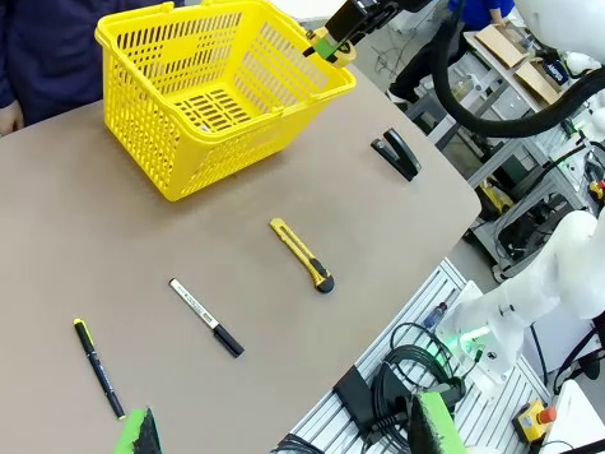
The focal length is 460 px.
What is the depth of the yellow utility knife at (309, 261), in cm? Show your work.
True span ≈ 14.5 cm
Opposite edges: (277, 218), (331, 292)
Apparent span = √((331 - 277)² + (292 - 218)²) = 92 px
Distance = focal length · true span / apparent span = 460 · 14.5 / 92 = 72.5 cm
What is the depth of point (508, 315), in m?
0.868
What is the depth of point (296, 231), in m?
0.756
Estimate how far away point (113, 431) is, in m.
0.500
